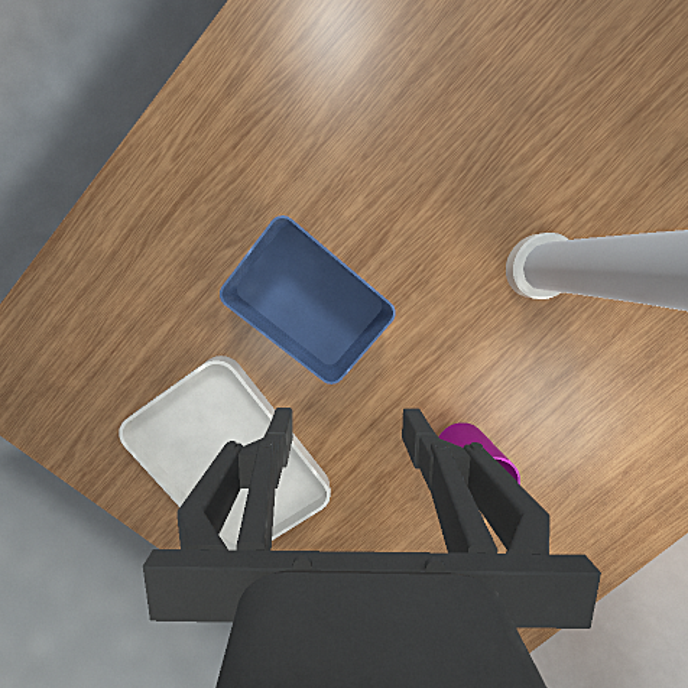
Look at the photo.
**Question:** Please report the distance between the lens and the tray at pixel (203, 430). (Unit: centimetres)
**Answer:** 47.6 centimeters

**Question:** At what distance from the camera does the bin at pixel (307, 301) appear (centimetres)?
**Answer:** 43.9 centimeters

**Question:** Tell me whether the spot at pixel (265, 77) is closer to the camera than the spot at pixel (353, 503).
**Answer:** yes

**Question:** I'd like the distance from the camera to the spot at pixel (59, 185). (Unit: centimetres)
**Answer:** 47.1 centimeters

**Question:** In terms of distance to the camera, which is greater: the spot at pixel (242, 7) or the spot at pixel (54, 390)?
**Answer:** the spot at pixel (54, 390)

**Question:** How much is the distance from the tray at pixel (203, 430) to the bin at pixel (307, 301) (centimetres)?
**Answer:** 25.8 centimeters

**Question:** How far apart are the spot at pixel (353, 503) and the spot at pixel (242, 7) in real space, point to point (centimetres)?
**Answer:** 71.3 centimeters

